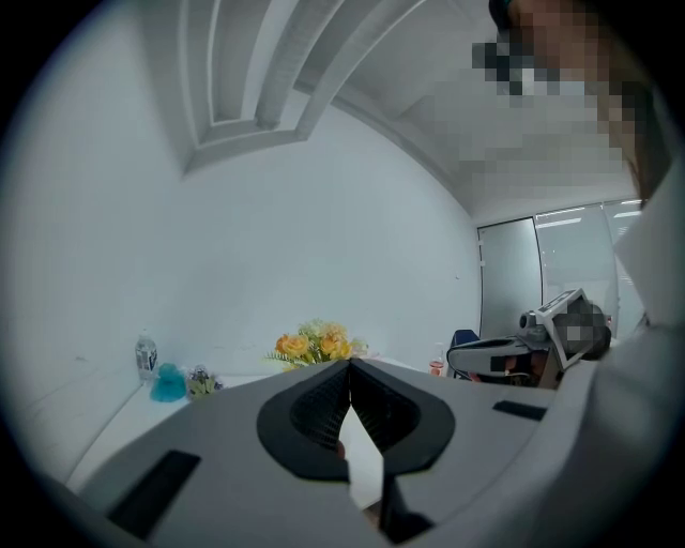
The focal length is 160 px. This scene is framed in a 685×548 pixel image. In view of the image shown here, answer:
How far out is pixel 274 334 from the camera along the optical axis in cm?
64.9

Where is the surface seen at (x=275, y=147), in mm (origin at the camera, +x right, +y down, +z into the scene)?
(-373, -688, 685)

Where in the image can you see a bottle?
(146, 352)

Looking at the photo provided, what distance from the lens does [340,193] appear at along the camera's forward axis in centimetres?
87.5

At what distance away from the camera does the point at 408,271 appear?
113.3 cm

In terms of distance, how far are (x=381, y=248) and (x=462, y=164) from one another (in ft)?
9.676

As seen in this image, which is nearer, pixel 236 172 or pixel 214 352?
pixel 214 352

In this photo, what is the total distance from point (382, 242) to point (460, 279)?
1.316 meters

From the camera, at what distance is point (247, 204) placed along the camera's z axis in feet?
2.032

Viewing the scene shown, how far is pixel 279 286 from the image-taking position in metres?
0.678

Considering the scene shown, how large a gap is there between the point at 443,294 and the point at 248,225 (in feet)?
5.314

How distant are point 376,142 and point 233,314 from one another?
1523mm

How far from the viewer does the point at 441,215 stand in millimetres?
1528

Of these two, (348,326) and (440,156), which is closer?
(348,326)

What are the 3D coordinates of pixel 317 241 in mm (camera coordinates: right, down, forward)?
(-140, -173, 782)

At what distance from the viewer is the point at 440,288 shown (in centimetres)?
138.2

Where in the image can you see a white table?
[123, 417]

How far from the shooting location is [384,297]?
3.261 feet

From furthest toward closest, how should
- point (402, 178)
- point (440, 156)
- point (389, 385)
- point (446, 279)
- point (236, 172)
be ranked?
point (440, 156)
point (446, 279)
point (402, 178)
point (236, 172)
point (389, 385)
